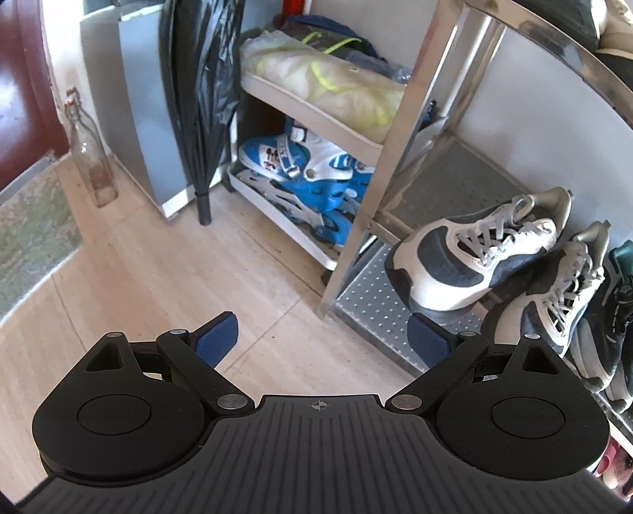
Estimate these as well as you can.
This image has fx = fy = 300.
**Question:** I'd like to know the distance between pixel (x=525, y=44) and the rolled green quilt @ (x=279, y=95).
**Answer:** rolled green quilt not visible

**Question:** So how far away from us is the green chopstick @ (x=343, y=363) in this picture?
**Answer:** can't see any green chopstick

**Question:** nearer the camera? pixel (x=467, y=367) or the metal shoe rack @ (x=447, y=194)
**Answer:** pixel (x=467, y=367)

